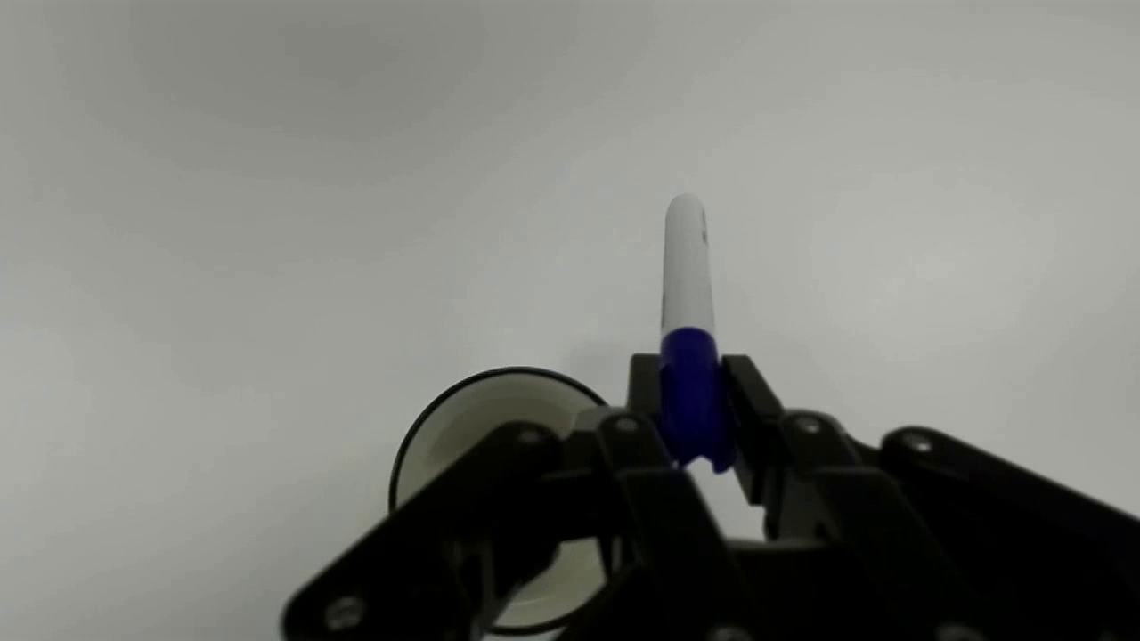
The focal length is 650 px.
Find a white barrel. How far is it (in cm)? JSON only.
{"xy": [688, 267], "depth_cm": 20.4}
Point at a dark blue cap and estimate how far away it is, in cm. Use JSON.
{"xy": [690, 377], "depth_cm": 15.9}
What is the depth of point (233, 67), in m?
0.36
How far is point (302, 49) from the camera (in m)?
0.37
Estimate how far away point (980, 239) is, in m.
0.41
